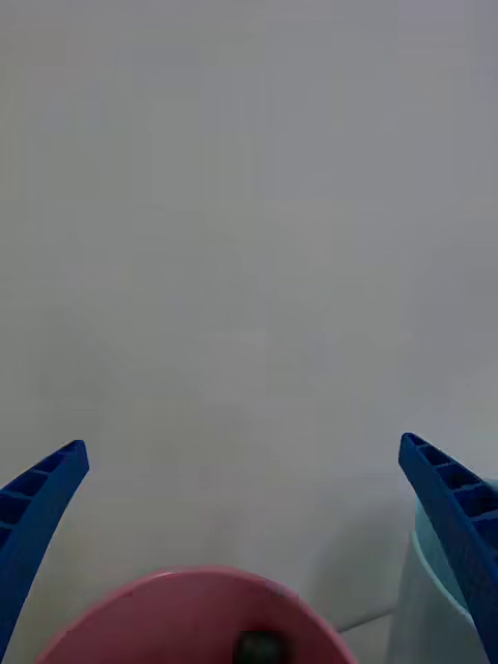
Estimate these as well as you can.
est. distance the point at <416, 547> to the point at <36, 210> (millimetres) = 317
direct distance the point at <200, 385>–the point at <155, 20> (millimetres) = 226
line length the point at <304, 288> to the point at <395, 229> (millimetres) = 84
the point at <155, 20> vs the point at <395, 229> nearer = point at <155, 20>
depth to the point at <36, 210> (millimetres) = 237
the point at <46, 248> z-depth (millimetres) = 241
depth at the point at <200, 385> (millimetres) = 278
